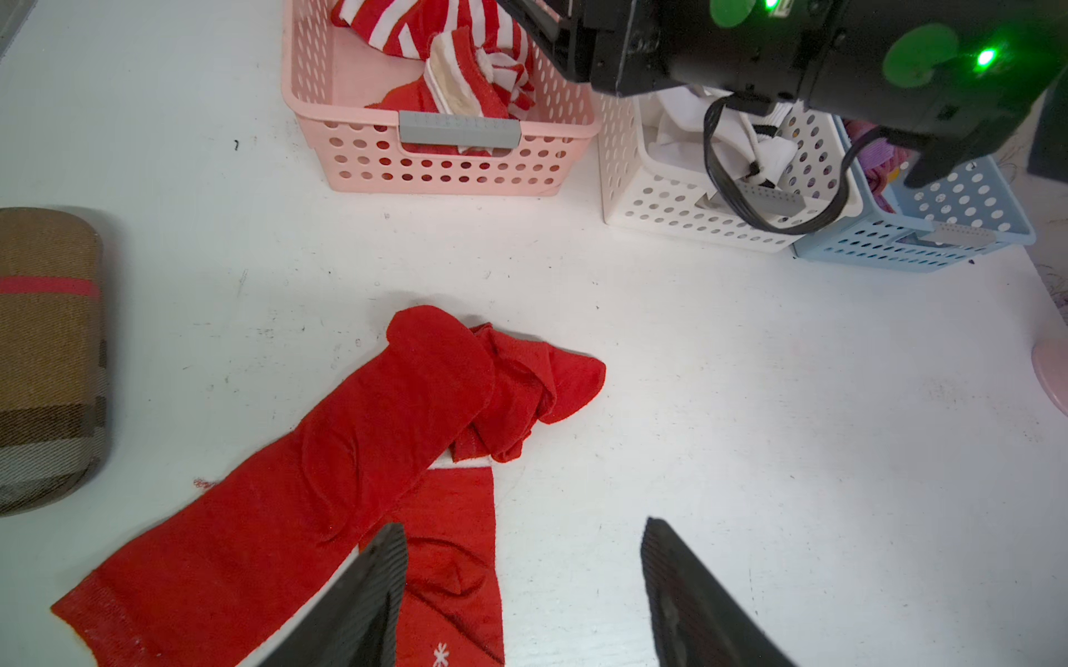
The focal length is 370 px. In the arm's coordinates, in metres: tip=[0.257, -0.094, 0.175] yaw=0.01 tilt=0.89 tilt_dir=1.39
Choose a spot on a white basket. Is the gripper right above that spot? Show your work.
White basket: at (651, 193)
Going straight down, the gripper lands at: (470, 515)
Gap right in the picture: about 0.128 m
Gap up in the picture: about 0.222 m
Picture right, in the arm's axes = (cos(yaw), sin(yaw)) = (cos(0.01), sin(0.01)) = (1.000, 0.010)
Picture up, in the arm's axes = (-sin(yaw), cos(yaw)) = (-0.010, 1.000)
Move = gap right * picture right + gap up * picture up = 0.128 * (1.000, 0.010) + 0.222 * (-0.010, 1.000) = (0.126, 0.223) m
Target = tip + move = (0.257, -0.094) + (0.126, 0.223) = (0.383, 0.129) m
Distance to move = sqrt(0.126^2 + 0.223^2) = 0.256 m
Lined up (within 0.02 m)? 0.256 >= 0.02, so no
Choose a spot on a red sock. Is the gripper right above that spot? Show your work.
Red sock: at (206, 585)
Going straight down, the gripper lands at: (470, 515)
Gap right in the picture: about -0.139 m
Gap up in the picture: about -0.030 m
Picture right, in the arm's axes = (cos(yaw), sin(yaw)) = (cos(0.01), sin(0.01)) = (1.000, 0.010)
Picture up, in the arm's axes = (-sin(yaw), cos(yaw)) = (-0.010, 1.000)
Move = gap right * picture right + gap up * picture up = -0.139 * (1.000, 0.010) + (-0.030) * (-0.010, 1.000) = (-0.139, -0.031) m
Target = tip + move = (0.257, -0.094) + (-0.139, -0.031) = (0.118, -0.125) m
Distance to move = sqrt((-0.139)^2 + (-0.031)^2) = 0.142 m
Lined up (within 0.02 m)? 0.142 >= 0.02, so no
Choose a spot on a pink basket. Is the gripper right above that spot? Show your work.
Pink basket: at (339, 75)
Going straight down, the gripper lands at: (470, 515)
Gap right in the picture: about -0.136 m
Gap up in the picture: about 0.337 m
Picture right, in the arm's axes = (cos(yaw), sin(yaw)) = (cos(0.01), sin(0.01)) = (1.000, 0.010)
Picture up, in the arm's axes = (-sin(yaw), cos(yaw)) = (-0.010, 1.000)
Move = gap right * picture right + gap up * picture up = -0.136 * (1.000, 0.010) + 0.337 * (-0.010, 1.000) = (-0.139, 0.336) m
Target = tip + move = (0.257, -0.094) + (-0.139, 0.336) = (0.118, 0.242) m
Distance to move = sqrt((-0.139)^2 + 0.336^2) = 0.364 m
Lined up (within 0.02 m)? 0.364 >= 0.02, so no
